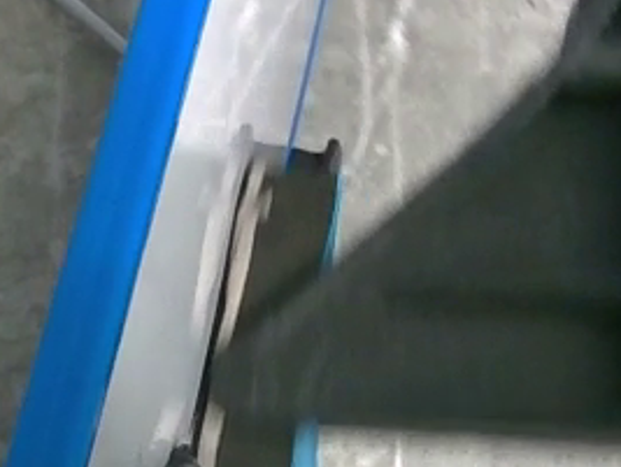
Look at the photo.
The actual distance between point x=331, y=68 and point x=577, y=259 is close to 245mm.
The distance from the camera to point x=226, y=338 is 167mm.
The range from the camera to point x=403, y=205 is 167mm.
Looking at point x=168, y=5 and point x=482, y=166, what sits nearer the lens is point x=168, y=5.
